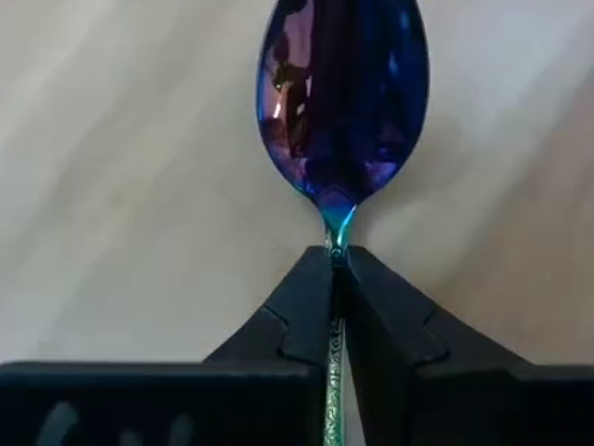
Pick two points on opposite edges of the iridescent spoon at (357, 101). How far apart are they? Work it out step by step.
Physical span ≈ 3.5 cm
Endpoints: (256, 101), (425, 101)
Span in pixels = 425 - 256 = 169 px
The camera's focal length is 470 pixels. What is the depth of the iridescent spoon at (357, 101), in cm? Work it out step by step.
Depth = focal length * physical span / span in pixels = 470 * 3.5 / 169 = 9.7 cm
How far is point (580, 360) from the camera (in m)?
0.110
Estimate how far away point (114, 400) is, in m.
0.034
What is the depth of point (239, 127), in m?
0.113
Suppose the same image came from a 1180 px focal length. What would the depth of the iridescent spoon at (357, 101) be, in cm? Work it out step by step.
Depth = focal length * physical span / span in pixels = 1180 * 3.5 / 169 = 24.4 cm
